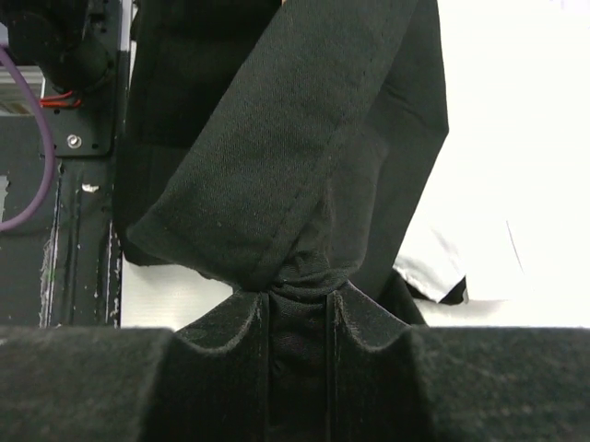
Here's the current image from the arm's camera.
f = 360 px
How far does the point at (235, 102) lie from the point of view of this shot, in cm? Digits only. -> 9.6
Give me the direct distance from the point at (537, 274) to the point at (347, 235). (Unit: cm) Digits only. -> 27.8
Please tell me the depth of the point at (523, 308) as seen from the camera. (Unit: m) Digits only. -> 0.379
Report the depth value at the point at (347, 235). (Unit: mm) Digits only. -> 133
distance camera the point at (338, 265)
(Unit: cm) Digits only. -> 12.3
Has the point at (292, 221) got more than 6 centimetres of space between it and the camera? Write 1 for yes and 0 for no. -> 1
